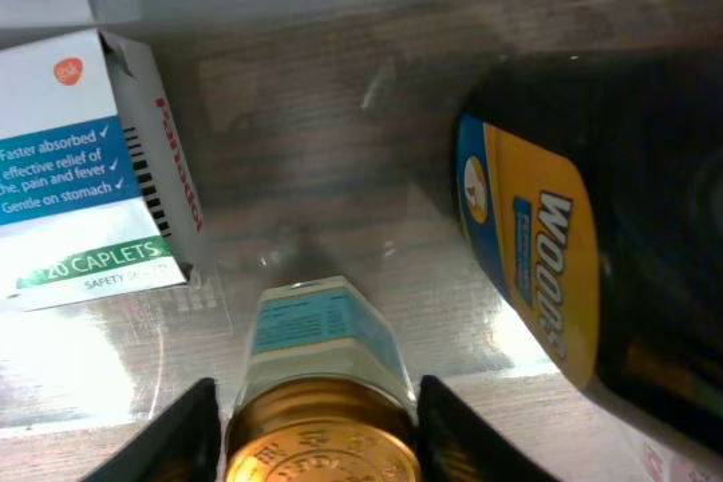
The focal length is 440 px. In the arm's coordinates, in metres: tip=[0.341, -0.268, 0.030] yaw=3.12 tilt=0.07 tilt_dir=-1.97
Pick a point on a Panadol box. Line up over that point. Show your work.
Panadol box: pixel (48, 214)
Going straight down, the gripper lands at: (317, 305)
Gap right in the picture ≈ -0.051 m
Gap up in the picture ≈ 0.041 m
Picture right, in the arm's axes = (cos(yaw), sin(yaw)) = (cos(3.12), sin(3.12)) = (-1.000, 0.022)
Picture up, in the arm's axes = (-sin(yaw), cos(yaw)) = (-0.022, -1.000)
Move = gap right × picture right + gap up × picture up = -0.051 × (-1.000, 0.022) + 0.041 × (-0.022, -1.000) = (0.050, -0.042) m
Target = tip + move = (0.341, -0.268) + (0.050, -0.042) = (0.391, -0.310) m
Distance to move = √(0.050² + (-0.042)²) = 0.065 m
Lined up to begin with (within 0.02 m)? 0.065 ≥ 0.02, so no
